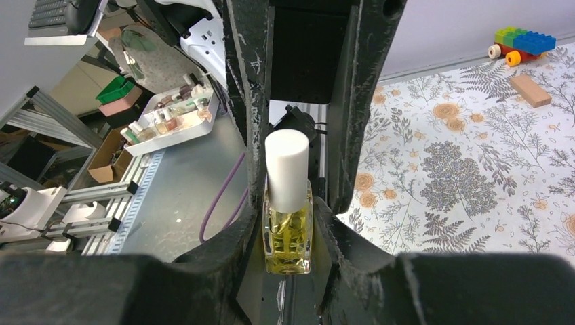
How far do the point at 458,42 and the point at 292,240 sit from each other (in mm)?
745

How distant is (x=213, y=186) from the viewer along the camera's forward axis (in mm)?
671

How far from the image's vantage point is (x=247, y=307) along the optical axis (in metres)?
0.078

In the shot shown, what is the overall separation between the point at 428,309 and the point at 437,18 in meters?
0.757

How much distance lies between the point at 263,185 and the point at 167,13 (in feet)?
1.382

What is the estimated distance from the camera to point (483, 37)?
654mm

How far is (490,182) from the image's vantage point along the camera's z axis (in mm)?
454

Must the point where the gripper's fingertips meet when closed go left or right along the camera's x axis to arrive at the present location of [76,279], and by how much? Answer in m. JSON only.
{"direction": "left", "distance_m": 0.022}

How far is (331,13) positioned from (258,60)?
0.163 feet

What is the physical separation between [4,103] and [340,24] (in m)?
2.301

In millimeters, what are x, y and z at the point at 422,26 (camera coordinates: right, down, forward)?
(295, -312, 652)

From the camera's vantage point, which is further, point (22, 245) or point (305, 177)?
point (22, 245)

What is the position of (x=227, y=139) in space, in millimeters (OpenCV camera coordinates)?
(-162, -67, 756)

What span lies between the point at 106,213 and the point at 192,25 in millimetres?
559

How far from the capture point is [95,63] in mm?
2216

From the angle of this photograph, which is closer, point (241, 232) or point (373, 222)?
point (241, 232)

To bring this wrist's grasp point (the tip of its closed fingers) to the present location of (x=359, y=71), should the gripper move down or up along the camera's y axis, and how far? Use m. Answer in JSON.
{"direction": "up", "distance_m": 0.055}

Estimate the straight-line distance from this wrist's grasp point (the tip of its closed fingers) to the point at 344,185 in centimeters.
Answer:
4.4

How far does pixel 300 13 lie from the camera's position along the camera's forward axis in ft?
0.437

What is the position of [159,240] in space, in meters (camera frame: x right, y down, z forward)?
(-0.282, 0.161, 0.627)

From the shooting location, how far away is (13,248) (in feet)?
2.594

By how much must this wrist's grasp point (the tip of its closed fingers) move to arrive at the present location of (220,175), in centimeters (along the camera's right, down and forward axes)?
(-16.3, 0.5, 53.6)

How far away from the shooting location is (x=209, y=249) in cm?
8.0

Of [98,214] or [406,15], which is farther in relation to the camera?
[98,214]

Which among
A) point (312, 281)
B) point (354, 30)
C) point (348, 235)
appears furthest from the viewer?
point (312, 281)

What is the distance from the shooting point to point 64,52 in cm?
199.4

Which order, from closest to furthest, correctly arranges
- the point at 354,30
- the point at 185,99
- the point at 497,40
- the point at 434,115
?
the point at 354,30 → the point at 434,115 → the point at 497,40 → the point at 185,99
